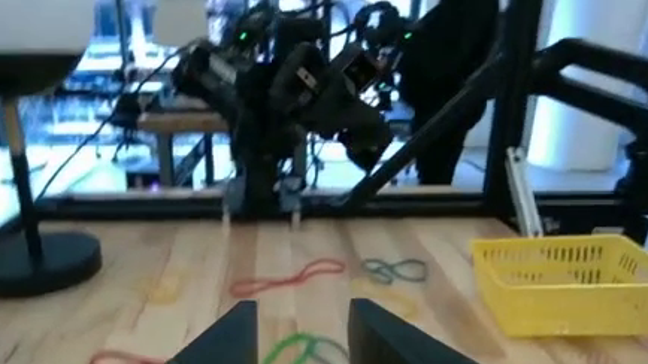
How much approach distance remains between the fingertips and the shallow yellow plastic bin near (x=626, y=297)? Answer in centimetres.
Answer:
26.6 cm.
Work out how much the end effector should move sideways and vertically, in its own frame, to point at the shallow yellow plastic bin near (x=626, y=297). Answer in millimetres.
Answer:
Right: 295 mm, down: 129 mm.
